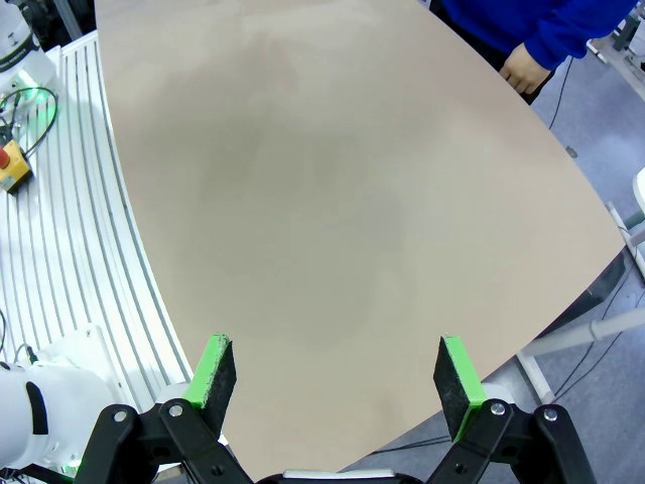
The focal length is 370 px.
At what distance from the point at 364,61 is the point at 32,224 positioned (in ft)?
2.15

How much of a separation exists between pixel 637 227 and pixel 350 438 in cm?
202.1

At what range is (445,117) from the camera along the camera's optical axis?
0.47 meters

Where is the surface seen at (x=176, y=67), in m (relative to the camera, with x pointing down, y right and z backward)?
(-0.282, -0.225, -0.489)

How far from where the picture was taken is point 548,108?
1.73 meters

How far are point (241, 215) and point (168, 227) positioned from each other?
8.5 cm

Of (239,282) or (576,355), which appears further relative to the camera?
(576,355)

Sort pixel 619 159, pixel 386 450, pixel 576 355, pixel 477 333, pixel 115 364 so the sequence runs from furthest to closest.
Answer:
pixel 619 159, pixel 576 355, pixel 386 450, pixel 115 364, pixel 477 333

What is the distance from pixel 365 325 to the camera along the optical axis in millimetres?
366

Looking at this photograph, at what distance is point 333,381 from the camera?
13.55 inches

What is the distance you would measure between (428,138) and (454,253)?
161mm

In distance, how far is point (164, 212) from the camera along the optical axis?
15.71 inches

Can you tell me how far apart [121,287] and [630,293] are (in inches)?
77.86

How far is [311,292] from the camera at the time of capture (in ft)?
1.23

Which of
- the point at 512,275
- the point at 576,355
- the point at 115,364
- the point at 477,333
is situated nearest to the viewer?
the point at 477,333

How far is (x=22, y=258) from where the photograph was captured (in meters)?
0.52

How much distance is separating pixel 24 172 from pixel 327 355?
684mm

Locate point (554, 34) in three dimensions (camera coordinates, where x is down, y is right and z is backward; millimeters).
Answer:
(-388, 418, -489)

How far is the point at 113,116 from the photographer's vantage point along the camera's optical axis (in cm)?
45.1

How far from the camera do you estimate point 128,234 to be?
540 mm

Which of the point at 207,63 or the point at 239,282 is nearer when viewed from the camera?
the point at 239,282

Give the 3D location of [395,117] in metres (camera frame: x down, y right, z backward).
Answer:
(-0.177, 0.097, -0.466)
